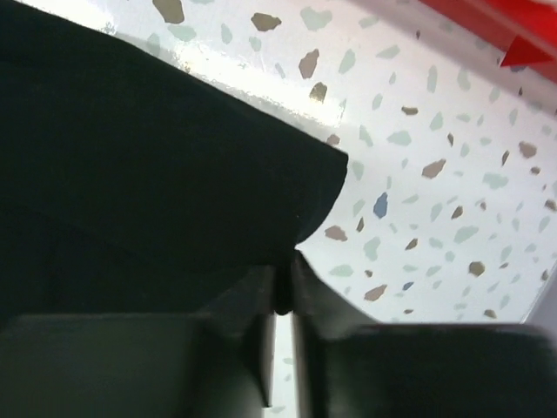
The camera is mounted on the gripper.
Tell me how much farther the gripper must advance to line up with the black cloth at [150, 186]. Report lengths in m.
Approx. 0.081 metres
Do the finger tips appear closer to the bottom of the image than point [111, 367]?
No
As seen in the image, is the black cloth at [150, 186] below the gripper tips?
No
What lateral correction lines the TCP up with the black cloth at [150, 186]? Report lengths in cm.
Left: 9.1 centimetres
